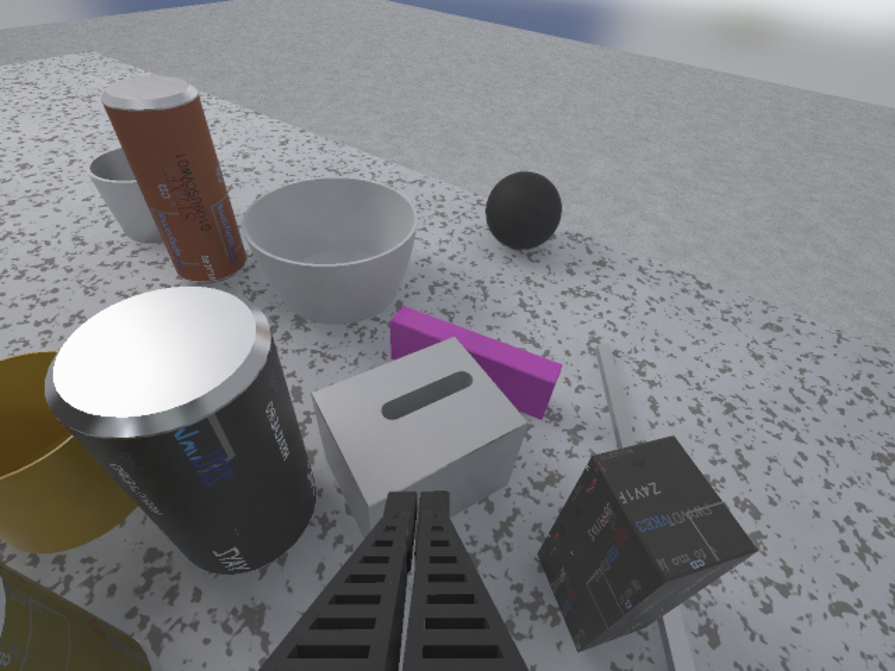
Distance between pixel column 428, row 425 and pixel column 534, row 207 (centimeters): 23.2
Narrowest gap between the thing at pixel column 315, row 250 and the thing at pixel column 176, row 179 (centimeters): 2.1
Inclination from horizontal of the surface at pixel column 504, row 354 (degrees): 1
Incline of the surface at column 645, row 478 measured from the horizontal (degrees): 0
